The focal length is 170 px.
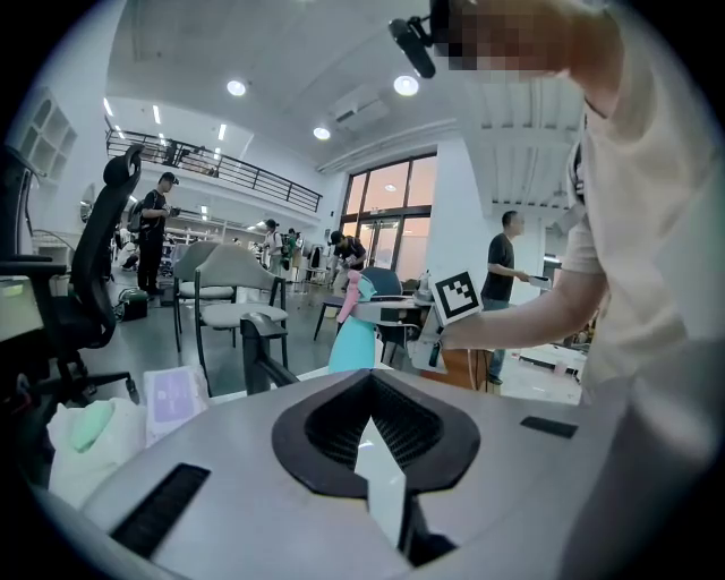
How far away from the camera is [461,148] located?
3.079 metres

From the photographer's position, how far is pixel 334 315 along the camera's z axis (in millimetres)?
2613

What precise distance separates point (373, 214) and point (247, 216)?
4.606 m

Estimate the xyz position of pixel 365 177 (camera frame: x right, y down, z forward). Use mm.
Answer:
(-2, -3832, 5368)

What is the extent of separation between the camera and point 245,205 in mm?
4437

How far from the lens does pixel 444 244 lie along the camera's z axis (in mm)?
3466

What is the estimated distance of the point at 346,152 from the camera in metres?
5.103

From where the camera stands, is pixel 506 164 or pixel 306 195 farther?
pixel 306 195

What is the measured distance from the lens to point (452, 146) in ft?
10.538

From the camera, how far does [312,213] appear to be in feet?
19.729

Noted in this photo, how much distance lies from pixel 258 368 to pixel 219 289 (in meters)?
1.280

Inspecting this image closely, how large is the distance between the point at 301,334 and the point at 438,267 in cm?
303.9

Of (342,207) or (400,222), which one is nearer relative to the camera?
(400,222)

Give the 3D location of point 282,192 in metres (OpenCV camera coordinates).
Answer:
(-2.864, -3.313, 5.170)

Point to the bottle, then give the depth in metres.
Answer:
(354,334), 0.277 metres

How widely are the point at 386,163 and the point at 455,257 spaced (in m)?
3.844

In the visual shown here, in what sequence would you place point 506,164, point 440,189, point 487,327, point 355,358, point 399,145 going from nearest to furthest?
1. point 487,327
2. point 355,358
3. point 506,164
4. point 440,189
5. point 399,145

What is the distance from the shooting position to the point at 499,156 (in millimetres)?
1535
